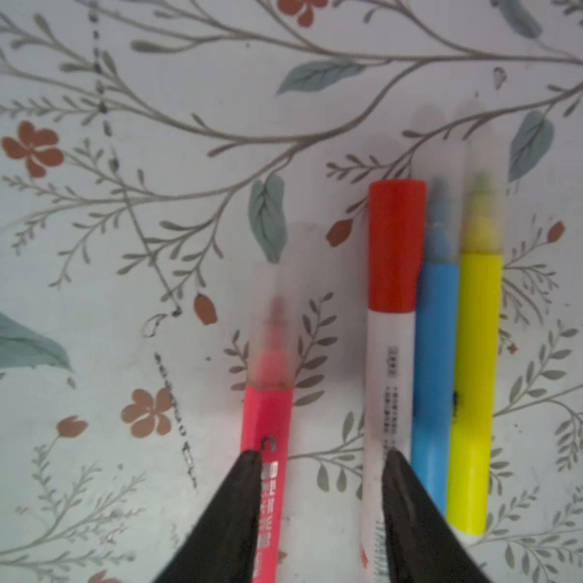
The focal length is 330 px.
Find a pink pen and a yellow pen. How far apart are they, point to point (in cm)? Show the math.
Pink pen: pixel (268, 391), depth ≈ 10.7 cm
Yellow pen: pixel (469, 377), depth ≈ 11.0 cm
Difference across the image ≈ 6.8 cm
Depth difference = 11.0 − 10.7 = 0.3 cm
Total distance = √(difference across the image² + depth difference²) = √(6.8² + 0.3²) = 6.8 cm
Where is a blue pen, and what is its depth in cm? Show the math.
Pixel: (437, 292)
Edges: (415, 329), (456, 331)
Apparent span = √((456 − 415)² + (331 − 329)²) = 41 px
Actual span ≈ 1.4 cm
Distance from the camera = focal length × actual span ÷ apparent span = 330 × 1.4 ÷ 41 = 11.3 cm
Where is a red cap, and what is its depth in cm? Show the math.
Pixel: (395, 197)
Edges: (369, 244), (422, 247)
Apparent span = √((422 − 369)² + (247 − 244)²) = 53 px
Actual span ≈ 1.7 cm
Distance from the camera = focal length × actual span ÷ apparent span = 330 × 1.7 ÷ 53 = 10.6 cm
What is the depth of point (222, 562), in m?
0.06
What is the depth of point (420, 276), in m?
0.10
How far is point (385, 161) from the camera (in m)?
0.11
